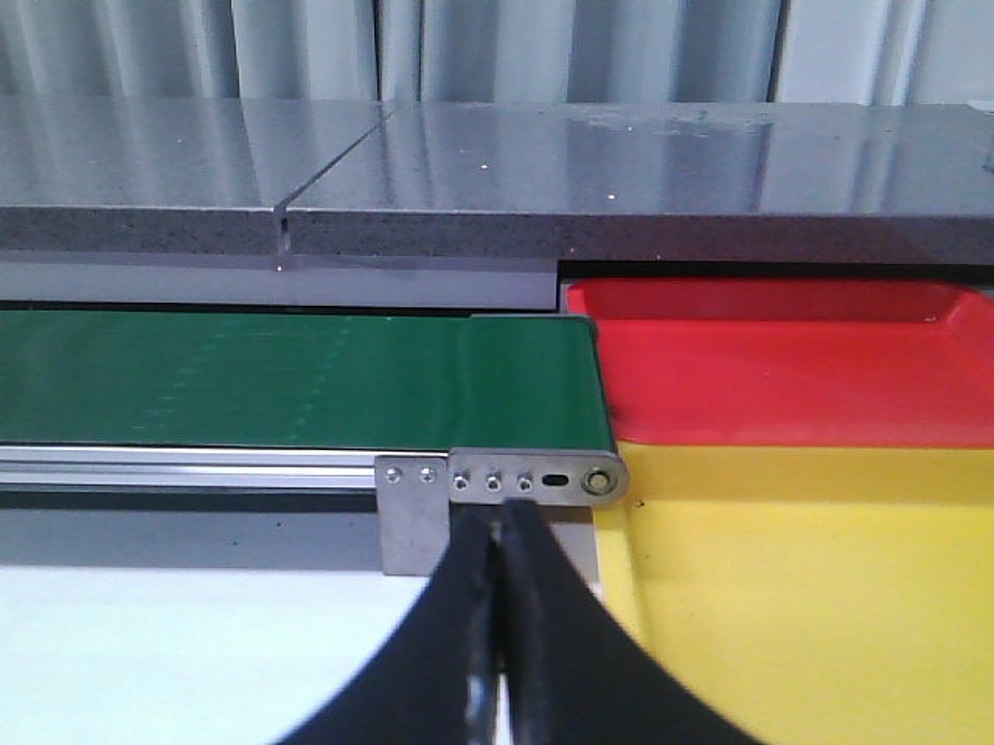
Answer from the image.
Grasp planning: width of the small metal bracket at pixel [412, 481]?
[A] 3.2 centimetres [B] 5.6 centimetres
A
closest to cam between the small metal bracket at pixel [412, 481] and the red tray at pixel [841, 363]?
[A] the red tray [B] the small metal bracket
B
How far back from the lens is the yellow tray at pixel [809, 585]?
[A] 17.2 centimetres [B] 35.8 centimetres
B
